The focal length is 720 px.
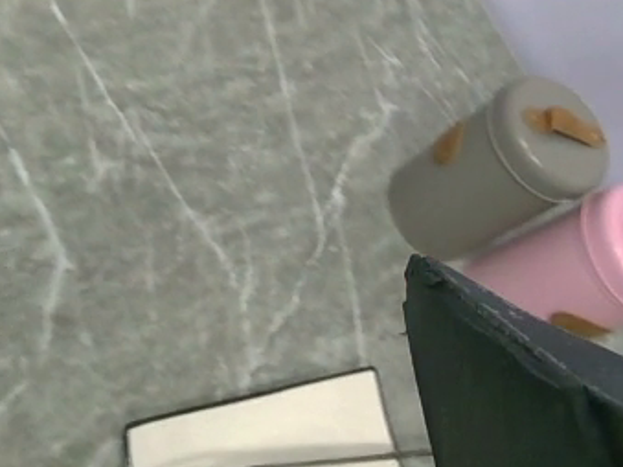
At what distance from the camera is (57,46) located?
0.570 m

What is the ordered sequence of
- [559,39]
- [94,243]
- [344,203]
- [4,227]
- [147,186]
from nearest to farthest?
[4,227], [94,243], [147,186], [344,203], [559,39]

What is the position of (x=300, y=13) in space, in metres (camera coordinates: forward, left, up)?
(0.743, 0.012, 0.230)

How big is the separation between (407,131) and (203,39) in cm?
23.4

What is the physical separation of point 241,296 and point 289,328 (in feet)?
0.153

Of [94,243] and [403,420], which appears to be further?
[403,420]

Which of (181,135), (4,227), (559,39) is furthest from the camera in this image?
(559,39)

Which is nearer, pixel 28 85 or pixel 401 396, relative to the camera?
pixel 28 85

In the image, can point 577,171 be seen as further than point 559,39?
No

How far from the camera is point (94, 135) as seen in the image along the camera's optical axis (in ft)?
1.827

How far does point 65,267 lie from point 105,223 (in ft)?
0.160

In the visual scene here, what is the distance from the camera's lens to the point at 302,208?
64.0 cm

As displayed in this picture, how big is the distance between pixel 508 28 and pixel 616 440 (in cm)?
93.5

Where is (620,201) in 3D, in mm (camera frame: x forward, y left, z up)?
(596, -241, 27)

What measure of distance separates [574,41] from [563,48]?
1.6 centimetres

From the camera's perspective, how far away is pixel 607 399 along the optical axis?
8.0cm

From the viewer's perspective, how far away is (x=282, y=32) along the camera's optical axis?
716 millimetres

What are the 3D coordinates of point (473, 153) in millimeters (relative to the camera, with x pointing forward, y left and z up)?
(606, -131, 66)

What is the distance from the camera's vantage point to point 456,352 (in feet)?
0.400

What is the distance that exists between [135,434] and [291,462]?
12.1 cm

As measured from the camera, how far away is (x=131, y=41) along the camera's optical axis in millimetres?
612

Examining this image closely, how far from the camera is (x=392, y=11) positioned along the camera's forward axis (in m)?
0.825

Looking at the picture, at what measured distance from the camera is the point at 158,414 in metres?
0.500
